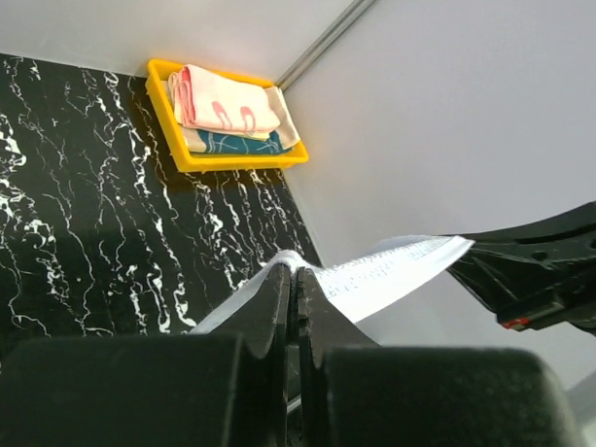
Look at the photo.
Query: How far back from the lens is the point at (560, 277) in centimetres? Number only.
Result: 26.8
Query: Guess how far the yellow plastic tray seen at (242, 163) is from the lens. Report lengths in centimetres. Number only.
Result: 85.3
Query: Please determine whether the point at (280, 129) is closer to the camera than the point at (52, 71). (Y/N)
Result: N.
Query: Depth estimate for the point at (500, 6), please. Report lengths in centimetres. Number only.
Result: 70.3
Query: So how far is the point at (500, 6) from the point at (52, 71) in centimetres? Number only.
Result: 83.3
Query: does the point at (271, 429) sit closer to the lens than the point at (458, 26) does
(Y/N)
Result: Y.
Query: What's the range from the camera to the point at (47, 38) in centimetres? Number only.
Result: 64.5
